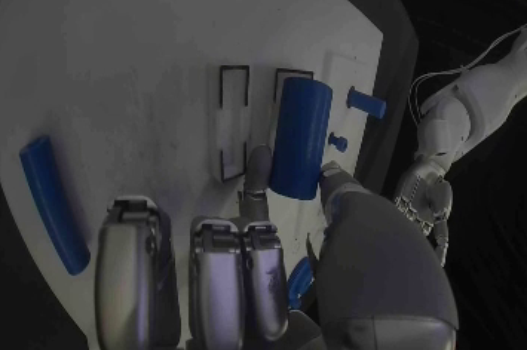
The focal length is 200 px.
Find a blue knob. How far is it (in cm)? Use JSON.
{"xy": [373, 106], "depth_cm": 19.5}
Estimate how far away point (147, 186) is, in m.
0.09
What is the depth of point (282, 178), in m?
0.12
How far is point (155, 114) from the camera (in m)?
0.08
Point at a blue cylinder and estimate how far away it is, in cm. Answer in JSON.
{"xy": [306, 103], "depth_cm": 10.8}
